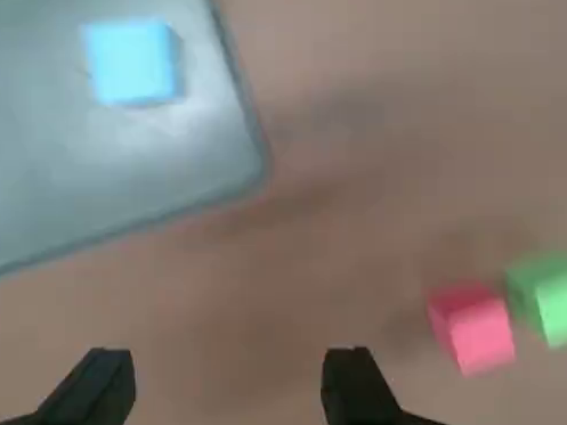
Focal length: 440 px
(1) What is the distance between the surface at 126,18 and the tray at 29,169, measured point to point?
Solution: 17.3 cm.
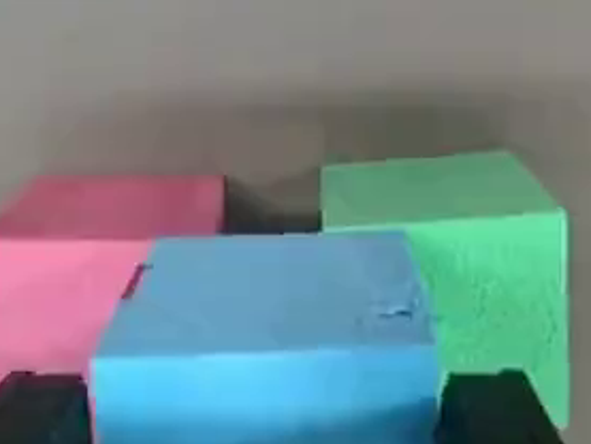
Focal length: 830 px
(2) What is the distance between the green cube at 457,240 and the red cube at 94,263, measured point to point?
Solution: 8.9 cm.
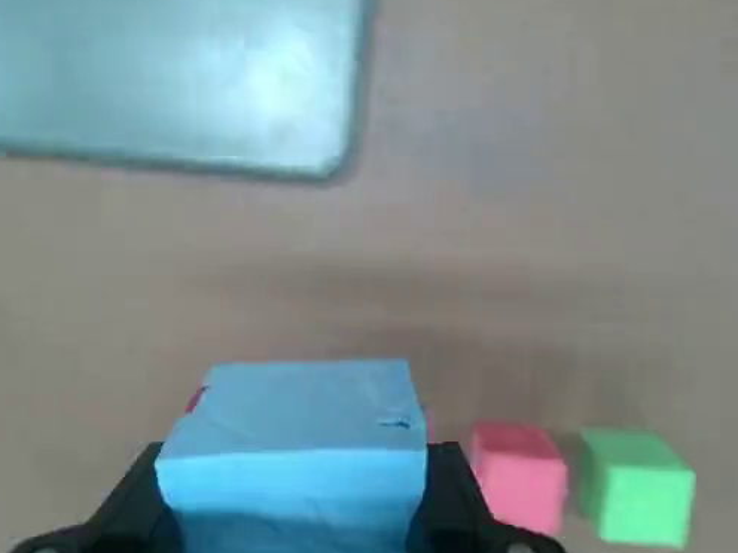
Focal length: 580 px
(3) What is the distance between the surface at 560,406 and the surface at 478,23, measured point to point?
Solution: 30.4 cm.
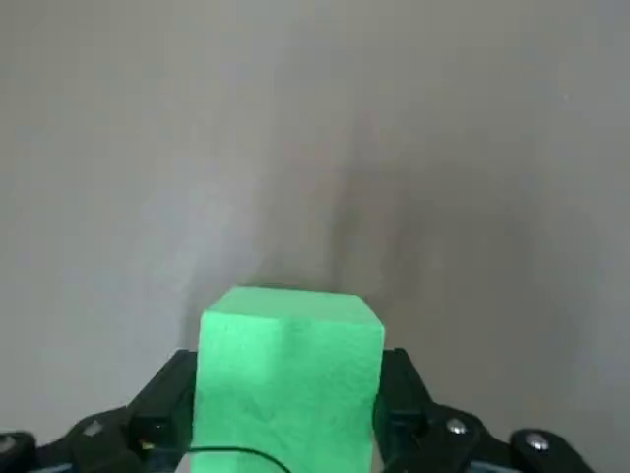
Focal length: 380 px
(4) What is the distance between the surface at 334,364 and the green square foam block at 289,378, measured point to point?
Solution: 1.5 cm.
